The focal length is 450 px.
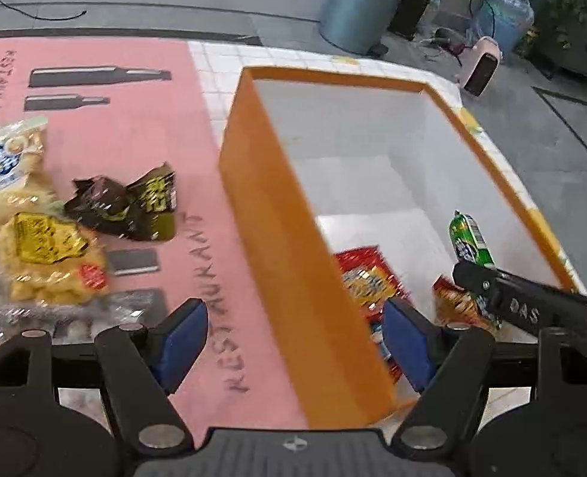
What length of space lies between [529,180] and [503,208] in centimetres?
120.0

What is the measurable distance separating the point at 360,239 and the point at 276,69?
0.177 metres

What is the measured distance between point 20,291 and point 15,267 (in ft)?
0.052

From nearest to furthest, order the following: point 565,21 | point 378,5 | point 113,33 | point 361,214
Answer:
point 361,214 < point 113,33 < point 378,5 < point 565,21

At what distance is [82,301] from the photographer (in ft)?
0.849

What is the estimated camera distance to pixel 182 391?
0.961 ft

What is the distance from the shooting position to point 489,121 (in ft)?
5.093

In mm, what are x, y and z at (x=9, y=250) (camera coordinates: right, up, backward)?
(-185, -11, -249)

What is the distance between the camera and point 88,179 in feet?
1.225

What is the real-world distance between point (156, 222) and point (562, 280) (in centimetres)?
33.8

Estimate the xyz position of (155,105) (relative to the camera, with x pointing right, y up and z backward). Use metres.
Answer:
(-0.153, 0.144, -0.458)

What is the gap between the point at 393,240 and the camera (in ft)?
1.437

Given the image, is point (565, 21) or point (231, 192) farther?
point (565, 21)

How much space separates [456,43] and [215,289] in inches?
79.82

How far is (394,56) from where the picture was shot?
1.640 metres

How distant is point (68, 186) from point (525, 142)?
1668 mm

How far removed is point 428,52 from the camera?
5.901 feet

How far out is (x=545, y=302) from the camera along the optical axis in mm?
191

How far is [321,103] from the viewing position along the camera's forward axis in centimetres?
41.2

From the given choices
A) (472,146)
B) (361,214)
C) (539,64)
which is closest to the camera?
(472,146)

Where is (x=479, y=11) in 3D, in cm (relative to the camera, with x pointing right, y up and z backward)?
(100.8, 119.9, -201.7)

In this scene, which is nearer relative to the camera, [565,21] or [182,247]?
[182,247]

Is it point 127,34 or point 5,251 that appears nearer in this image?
point 5,251
